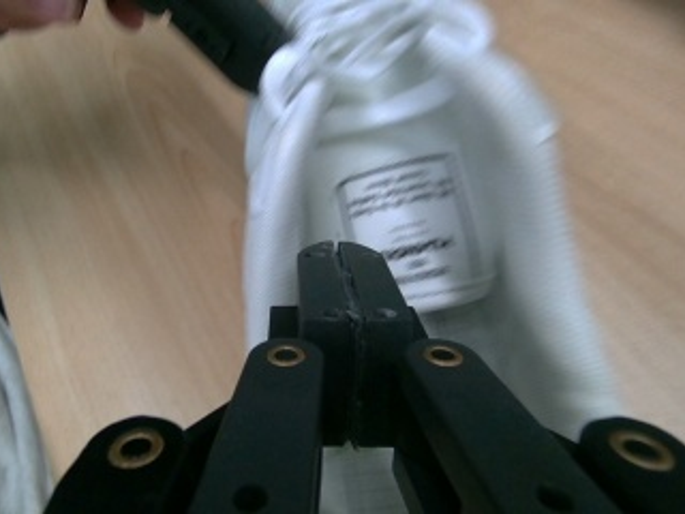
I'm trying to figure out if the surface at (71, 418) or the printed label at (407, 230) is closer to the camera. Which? That's the printed label at (407, 230).
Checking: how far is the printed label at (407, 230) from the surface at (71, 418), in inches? Around 6.7 in.
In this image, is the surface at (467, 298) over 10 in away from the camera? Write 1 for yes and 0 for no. 0
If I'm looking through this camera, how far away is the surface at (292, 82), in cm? The depth is 13.9 cm.
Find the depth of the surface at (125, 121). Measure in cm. 26.9 cm, roughly.
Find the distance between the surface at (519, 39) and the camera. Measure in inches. I'd estimate 9.1 in.
